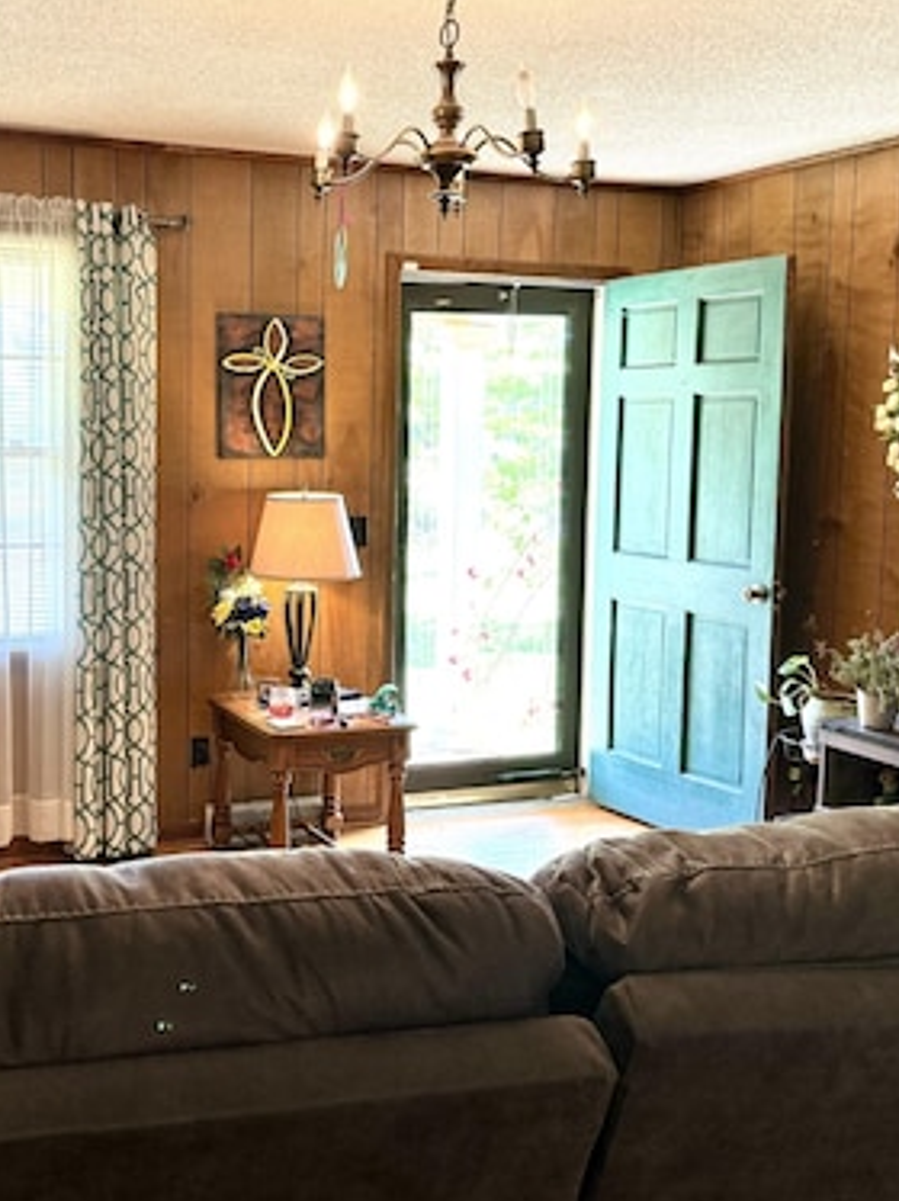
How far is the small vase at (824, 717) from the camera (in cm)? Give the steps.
Endpoints: (850, 696), (802, 749)
Real size ≈ 22.0 cm
Apparent size = √((850 − 802)² + (749 − 696)²) = 72 px
Focal length ≈ 1430 px
Distance from the camera = focal length × real size ÷ apparent size = 1430 × 22.0 ÷ 72 = 436.9 cm
